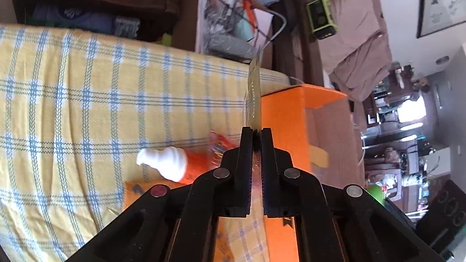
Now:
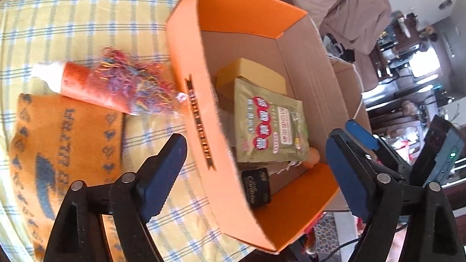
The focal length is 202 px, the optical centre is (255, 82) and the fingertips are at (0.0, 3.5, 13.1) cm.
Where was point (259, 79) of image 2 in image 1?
[317, 159]
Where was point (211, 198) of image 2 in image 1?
[270, 241]
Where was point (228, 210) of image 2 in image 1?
[281, 249]
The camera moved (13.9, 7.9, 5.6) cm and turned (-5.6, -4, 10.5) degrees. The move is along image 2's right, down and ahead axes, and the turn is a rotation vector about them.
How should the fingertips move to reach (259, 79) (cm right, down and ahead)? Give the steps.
Same point in image 1: (317, 159)
Lens distortion: too large to triangulate
Depth ~ 24.9 cm
Right of the camera = (x - centre x) * depth / focal length = (259 - 255) * 24.9 / 202 = 0.5 cm
Down from the camera = (y - centre y) * depth / focal length = (79 - 82) * 24.9 / 202 = -0.4 cm
Offset = (right, down, depth) - fingertips = (0.5, -0.4, 24.9) - (0.0, 3.5, 13.1) = (0.5, -3.9, 11.8) cm
If I closed now, would that point be between the fingertips? no
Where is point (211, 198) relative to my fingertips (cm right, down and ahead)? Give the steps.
Same point in image 1: (270, 241)
Lens distortion: too large to triangulate
Depth ~ 20.4 cm
Right of the camera ~ -5.1 cm
Down from the camera ~ 13.5 cm
Offset = (right, down, depth) - fingertips = (-5.1, 13.5, 20.4) - (0.0, 3.5, 13.1) = (-5.1, 10.0, 7.3) cm
If I closed now, would that point be between the fingertips? no
